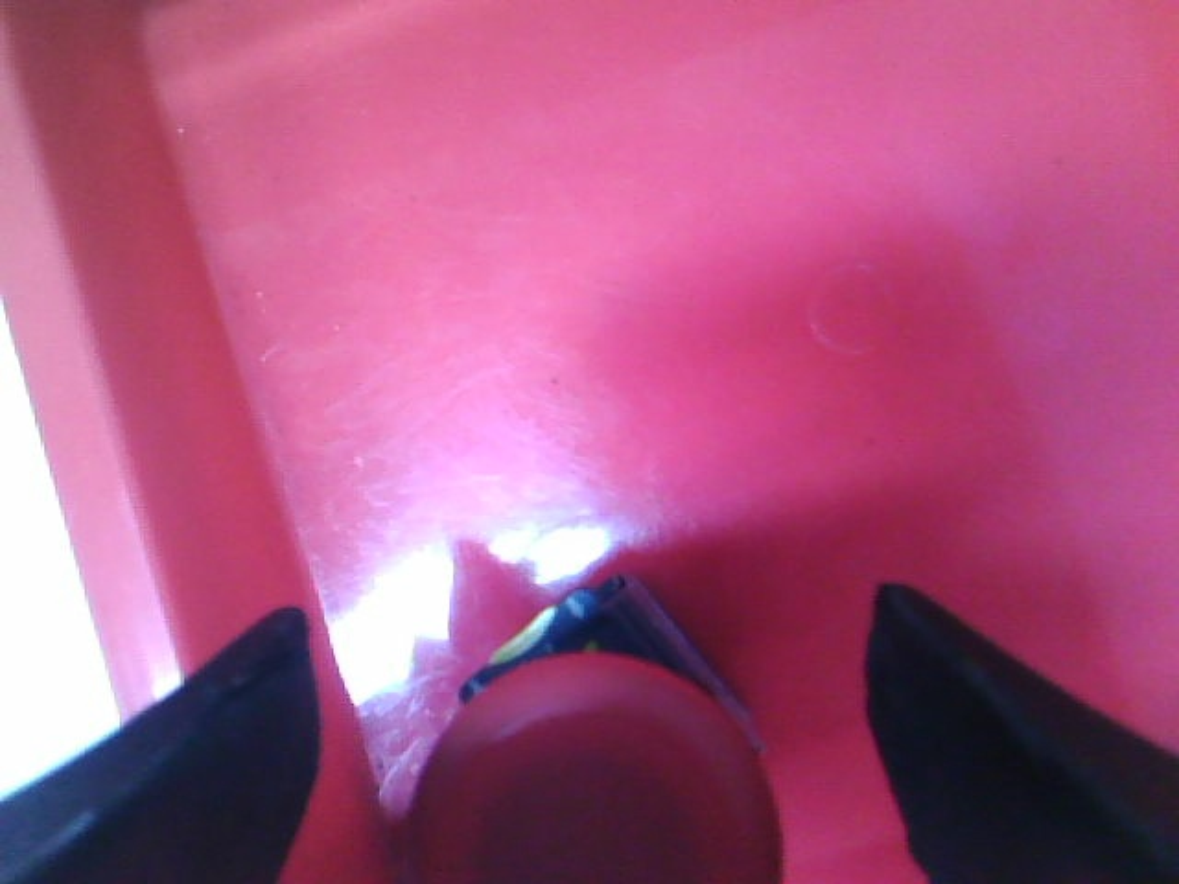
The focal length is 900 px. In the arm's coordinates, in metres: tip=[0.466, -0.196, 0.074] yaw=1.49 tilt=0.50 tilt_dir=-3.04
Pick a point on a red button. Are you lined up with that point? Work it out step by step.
Red button: at (590, 783)
Going straight down, the gripper lands at: (606, 669)
Offset right in the image ≈ 0.001 m
Offset up in the image ≈ -0.006 m
Image right, in the arm's axes = (cos(yaw), sin(yaw)) = (cos(1.49), sin(1.49)) = (0.081, 0.997)
Image up, in the arm's axes = (-sin(yaw), cos(yaw)) = (-0.997, 0.081)
Move = offset right × image right + offset up × image up = 0.001 × (0.081, 0.997) + (-0.006) × (-0.997, 0.081) = (0.006, 0.001) m
New position = tip + move = (0.466, -0.196) + (0.006, 0.001) = (0.472, -0.195) m
Distance to move = √(0.006² + 0.001²) = 0.006 m
Lined up (within 0.02 m)? 0.006 < 0.02, so yes
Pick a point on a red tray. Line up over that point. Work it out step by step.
Red tray: at (645, 279)
Going straight down, the gripper lands at: (606, 669)
Offset right in the image ≈ 0.005 m
Offset up in the image ≈ 0.065 m
Image right, in the arm's axes = (cos(yaw), sin(yaw)) = (cos(1.49), sin(1.49)) = (0.081, 0.997)
Image up, in the arm's axes = (-sin(yaw), cos(yaw)) = (-0.997, 0.081)
Move = offset right × image right + offset up × image up = 0.005 × (0.081, 0.997) + 0.065 × (-0.997, 0.081) = (-0.064, 0.010) m
New position = tip + move = (0.466, -0.196) + (-0.064, 0.010) = (0.402, -0.186) m
Distance to move = √((-0.064)² + 0.010²) = 0.065 m
Already lined up (within 0.02 m)? 0.065 ≥ 0.02, so no
